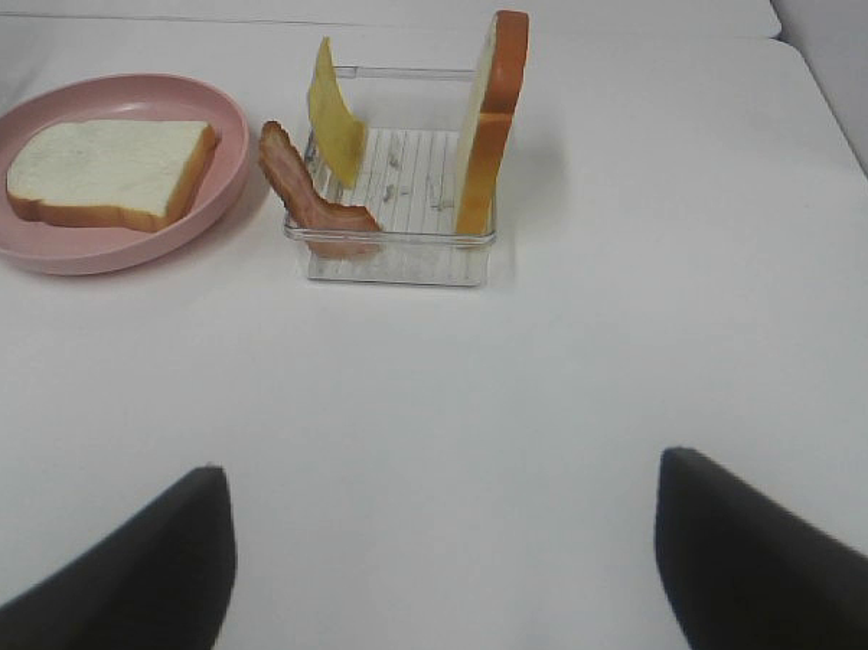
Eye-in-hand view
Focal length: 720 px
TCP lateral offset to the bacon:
left: 85 mm
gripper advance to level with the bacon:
342 mm
